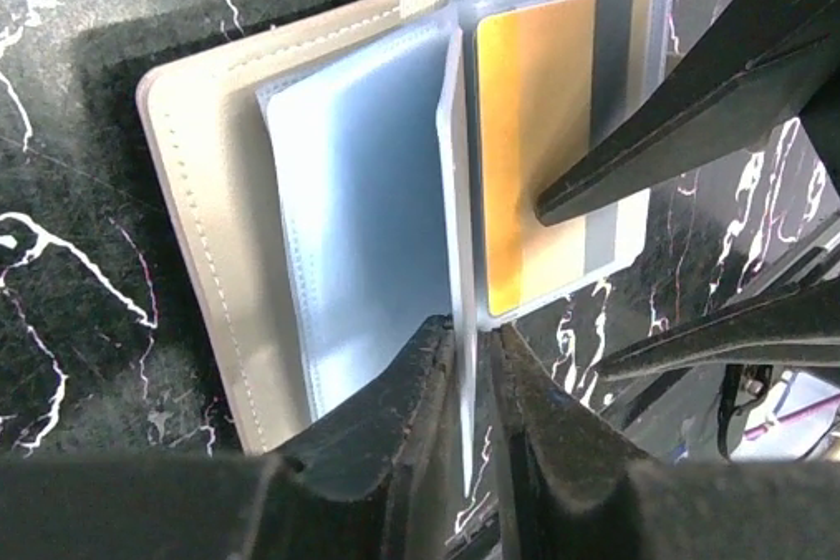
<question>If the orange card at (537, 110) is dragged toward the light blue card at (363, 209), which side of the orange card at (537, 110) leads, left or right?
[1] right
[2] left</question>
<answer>[2]</answer>
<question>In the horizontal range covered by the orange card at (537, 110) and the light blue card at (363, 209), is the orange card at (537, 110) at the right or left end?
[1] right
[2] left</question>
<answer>[1]</answer>
